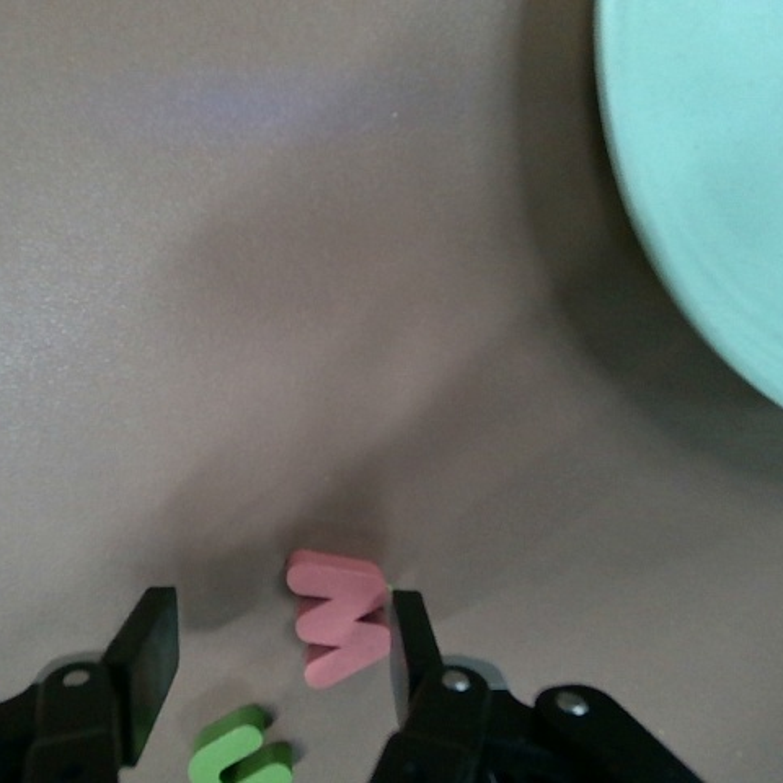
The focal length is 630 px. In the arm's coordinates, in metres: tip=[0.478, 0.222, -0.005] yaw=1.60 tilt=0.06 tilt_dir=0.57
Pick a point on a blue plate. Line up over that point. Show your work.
Blue plate: at (721, 93)
Spot straight below the gripper: (287, 618)
Gap right in the picture ~ 0.102 m
Gap up in the picture ~ 0.128 m
Picture right, in the arm's axes = (cos(yaw), sin(yaw)) = (cos(1.60), sin(1.60)) = (-0.029, 1.000)
Picture up, in the arm's axes = (-sin(yaw), cos(yaw)) = (-1.000, -0.029)
Move = gap right * picture right + gap up * picture up = 0.102 * (-0.029, 1.000) + 0.128 * (-1.000, -0.029) = (-0.131, 0.098) m
Target = tip + move = (0.478, 0.222) + (-0.131, 0.098) = (0.347, 0.320) m
Distance to move = sqrt((-0.131)**2 + 0.098**2) = 0.164 m
Lined up already (within 0.02 m)? 0.164 >= 0.02, so no
